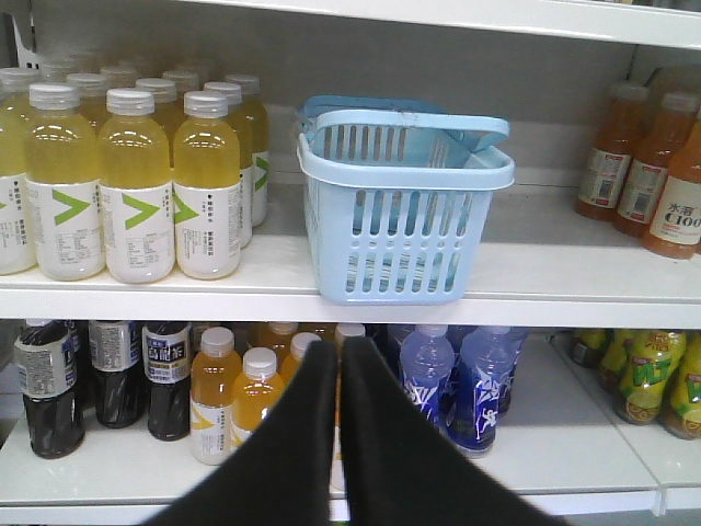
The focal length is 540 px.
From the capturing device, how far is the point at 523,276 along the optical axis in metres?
0.634

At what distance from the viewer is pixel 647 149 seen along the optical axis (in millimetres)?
738

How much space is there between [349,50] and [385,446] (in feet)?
2.544

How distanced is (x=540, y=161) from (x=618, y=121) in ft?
0.442

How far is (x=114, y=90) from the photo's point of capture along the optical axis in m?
0.477

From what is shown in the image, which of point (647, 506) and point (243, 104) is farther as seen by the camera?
point (647, 506)

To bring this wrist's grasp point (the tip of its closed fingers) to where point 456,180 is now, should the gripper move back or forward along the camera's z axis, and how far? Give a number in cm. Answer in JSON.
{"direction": "forward", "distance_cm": 34.0}

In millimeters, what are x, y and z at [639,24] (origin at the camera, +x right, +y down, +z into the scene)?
(258, -187, 466)

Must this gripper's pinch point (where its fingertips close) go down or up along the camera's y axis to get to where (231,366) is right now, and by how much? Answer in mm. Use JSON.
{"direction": "down", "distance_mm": 121}

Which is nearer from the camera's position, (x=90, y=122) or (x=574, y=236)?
(x=90, y=122)

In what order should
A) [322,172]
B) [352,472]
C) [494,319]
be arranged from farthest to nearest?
[494,319], [322,172], [352,472]

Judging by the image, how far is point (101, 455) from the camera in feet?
2.319

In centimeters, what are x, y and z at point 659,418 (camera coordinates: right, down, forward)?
(50.7, 27.7, 85.9)

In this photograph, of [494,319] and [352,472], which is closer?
[352,472]

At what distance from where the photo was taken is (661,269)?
68.2 cm

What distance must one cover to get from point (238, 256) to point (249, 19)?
37.9 cm

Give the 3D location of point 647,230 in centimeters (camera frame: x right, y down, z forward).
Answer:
(41.9, -1.6, 73.6)

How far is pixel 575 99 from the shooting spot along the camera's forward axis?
851mm

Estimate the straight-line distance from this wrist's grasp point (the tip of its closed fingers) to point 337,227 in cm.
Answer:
36.9

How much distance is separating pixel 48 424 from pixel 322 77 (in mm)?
590

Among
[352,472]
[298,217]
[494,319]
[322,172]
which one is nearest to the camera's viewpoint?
[352,472]

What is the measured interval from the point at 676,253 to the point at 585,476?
0.326 meters

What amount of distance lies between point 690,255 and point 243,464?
79.8 cm

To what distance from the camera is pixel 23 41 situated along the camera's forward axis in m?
0.723

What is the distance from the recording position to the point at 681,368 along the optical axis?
2.654 ft

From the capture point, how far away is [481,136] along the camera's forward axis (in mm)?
567

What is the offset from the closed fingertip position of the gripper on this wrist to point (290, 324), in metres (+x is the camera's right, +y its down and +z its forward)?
(-0.062, 0.078, 0.583)
